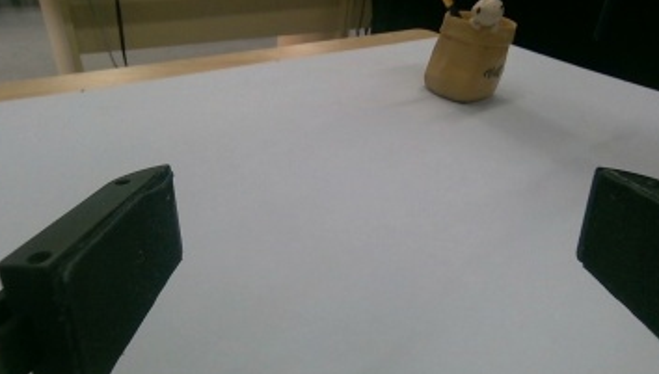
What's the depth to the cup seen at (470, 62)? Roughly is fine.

The cup seen at (470, 62) sits about 39cm away.

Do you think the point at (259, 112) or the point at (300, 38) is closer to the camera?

The point at (259, 112), by the look of it.

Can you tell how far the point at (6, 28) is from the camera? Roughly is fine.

I'd say 247cm.

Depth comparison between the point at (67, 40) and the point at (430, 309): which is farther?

Farther: the point at (67, 40)

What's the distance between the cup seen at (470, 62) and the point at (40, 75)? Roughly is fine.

Looks like 226cm.

